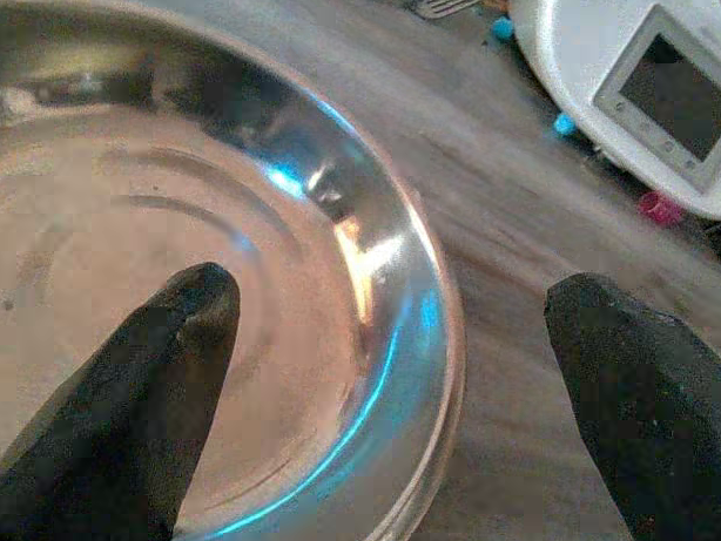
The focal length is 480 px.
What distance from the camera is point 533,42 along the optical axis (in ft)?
1.221

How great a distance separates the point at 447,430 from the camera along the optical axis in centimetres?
14.1

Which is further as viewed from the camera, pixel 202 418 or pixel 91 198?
pixel 91 198

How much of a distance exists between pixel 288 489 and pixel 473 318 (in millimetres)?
104

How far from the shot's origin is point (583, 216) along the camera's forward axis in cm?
31.4

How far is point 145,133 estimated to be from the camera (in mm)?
155

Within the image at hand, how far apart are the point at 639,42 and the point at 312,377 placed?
1.179 feet

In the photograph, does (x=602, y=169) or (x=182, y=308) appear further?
(x=602, y=169)

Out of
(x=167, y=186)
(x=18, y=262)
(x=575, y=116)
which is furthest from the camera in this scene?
(x=575, y=116)

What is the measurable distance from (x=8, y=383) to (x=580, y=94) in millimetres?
381

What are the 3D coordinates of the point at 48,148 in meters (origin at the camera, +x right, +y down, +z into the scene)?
(-0.093, -0.037, 0.140)

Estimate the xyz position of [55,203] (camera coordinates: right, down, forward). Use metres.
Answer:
(-0.089, -0.020, 0.137)

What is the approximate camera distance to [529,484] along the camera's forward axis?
161 millimetres

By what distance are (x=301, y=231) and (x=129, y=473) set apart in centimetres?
11.3

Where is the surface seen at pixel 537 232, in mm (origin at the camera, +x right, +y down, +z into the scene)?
(99, -21, 267)

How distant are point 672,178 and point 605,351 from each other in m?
0.370

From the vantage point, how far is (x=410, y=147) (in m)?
0.245

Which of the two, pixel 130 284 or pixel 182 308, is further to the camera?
pixel 130 284

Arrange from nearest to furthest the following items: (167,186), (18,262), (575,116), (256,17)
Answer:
1. (18,262)
2. (167,186)
3. (256,17)
4. (575,116)

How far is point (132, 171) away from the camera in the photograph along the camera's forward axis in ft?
0.499

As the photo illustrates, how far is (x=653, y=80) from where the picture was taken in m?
0.352

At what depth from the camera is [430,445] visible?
0.136 m
